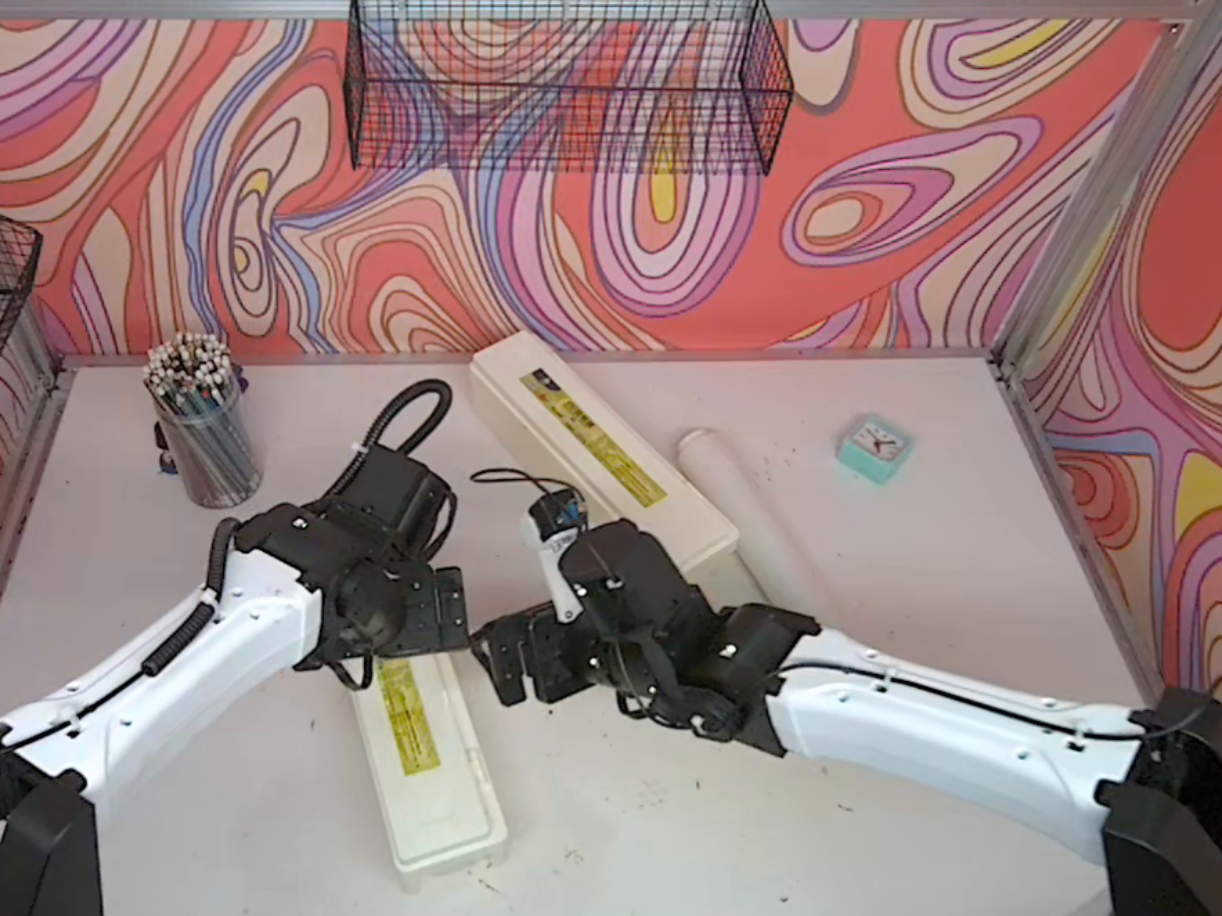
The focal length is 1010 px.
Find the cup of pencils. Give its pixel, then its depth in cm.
(199, 385), 95.6 cm
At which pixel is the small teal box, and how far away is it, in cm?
(873, 449), 111.2 cm
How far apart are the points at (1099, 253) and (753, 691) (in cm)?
81.8
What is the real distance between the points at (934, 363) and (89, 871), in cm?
113.6
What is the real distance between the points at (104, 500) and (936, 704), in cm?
89.6
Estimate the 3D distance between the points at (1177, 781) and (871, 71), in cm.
73.8
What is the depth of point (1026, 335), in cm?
121.8
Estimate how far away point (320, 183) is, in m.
1.092
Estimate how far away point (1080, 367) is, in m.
1.140
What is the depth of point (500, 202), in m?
1.113
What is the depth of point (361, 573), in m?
0.612
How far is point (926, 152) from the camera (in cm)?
106.6
